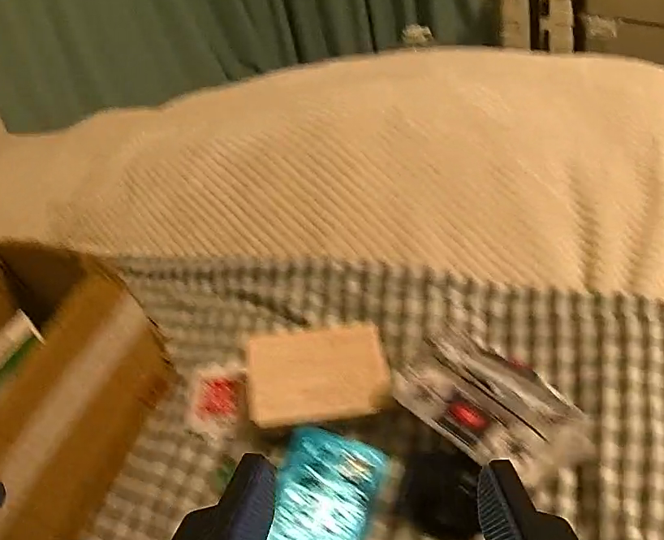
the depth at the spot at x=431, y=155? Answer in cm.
About 50.9 cm
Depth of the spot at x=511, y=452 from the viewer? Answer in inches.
About 11.2 in
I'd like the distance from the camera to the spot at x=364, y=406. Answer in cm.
About 34.8 cm
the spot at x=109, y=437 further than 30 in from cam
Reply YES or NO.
NO
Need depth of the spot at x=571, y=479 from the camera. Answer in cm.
About 27.9 cm
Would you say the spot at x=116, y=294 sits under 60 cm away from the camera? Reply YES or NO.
YES
